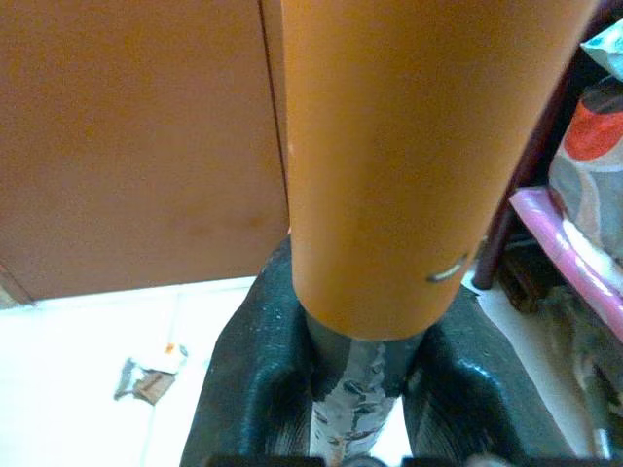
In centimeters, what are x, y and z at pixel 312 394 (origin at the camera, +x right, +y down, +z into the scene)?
(-0.1, 3.1, 7.5)

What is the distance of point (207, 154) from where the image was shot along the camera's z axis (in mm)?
879

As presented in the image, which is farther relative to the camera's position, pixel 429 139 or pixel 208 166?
pixel 208 166

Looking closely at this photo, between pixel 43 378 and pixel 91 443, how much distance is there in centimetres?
21.6

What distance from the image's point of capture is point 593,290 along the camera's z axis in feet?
2.028

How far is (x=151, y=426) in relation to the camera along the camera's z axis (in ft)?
2.698

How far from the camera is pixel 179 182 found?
911 millimetres

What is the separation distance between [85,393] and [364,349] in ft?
3.357

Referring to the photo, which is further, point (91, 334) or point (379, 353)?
point (91, 334)

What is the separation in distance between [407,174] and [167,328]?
3.411 feet

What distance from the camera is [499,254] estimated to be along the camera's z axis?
3.197ft

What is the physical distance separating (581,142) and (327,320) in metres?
0.753

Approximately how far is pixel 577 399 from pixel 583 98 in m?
0.586

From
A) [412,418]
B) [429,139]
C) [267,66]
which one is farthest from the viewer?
[267,66]

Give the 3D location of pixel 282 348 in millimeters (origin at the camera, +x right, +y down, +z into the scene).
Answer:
(-5, 18, 60)

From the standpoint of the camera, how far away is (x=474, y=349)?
61 mm

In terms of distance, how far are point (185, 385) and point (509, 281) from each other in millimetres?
823

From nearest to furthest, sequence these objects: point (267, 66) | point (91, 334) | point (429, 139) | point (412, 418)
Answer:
point (429, 139) → point (412, 418) → point (267, 66) → point (91, 334)

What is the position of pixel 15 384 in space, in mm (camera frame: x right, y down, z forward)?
(-682, 346, 895)

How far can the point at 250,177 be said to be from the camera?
0.931 metres

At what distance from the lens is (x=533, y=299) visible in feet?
2.969

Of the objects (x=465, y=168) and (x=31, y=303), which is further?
(x=31, y=303)

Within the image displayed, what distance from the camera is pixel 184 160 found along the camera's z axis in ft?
2.883
